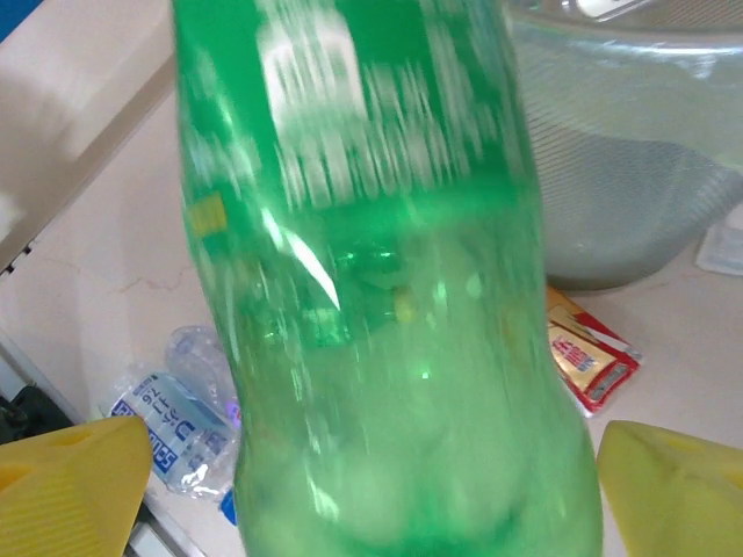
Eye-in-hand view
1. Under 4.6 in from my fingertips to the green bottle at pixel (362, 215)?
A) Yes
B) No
A
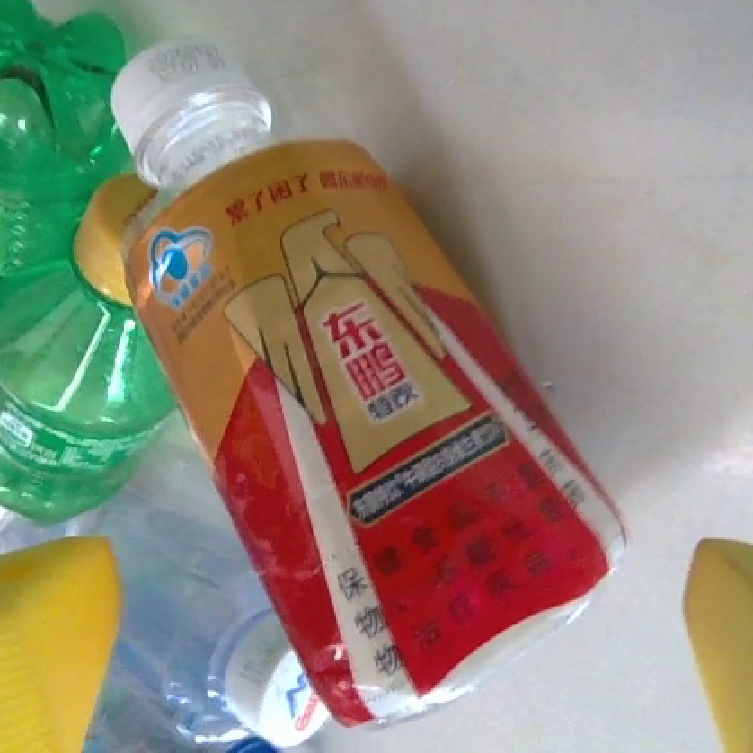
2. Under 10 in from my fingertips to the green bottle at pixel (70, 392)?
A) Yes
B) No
A
